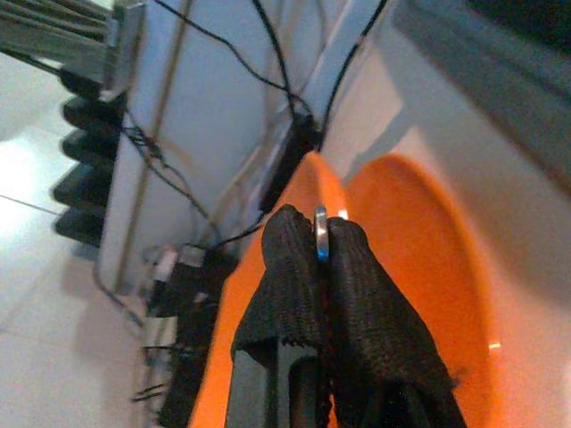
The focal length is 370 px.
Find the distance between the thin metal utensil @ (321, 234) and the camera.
Around 9 centimeters.

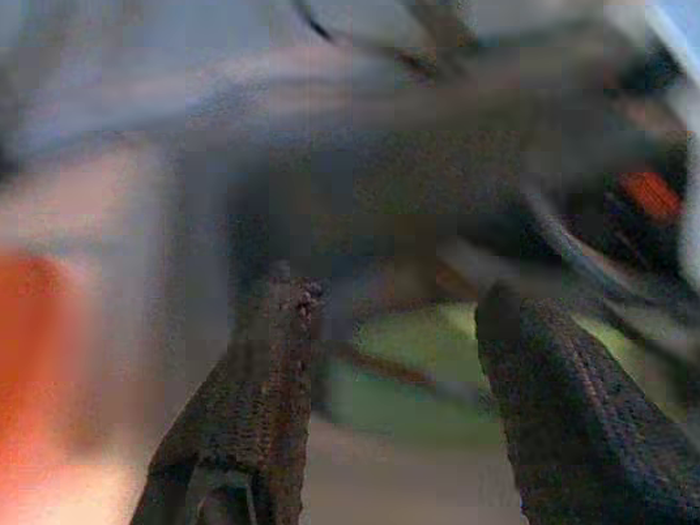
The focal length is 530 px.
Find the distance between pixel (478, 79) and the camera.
Around 46 centimeters.

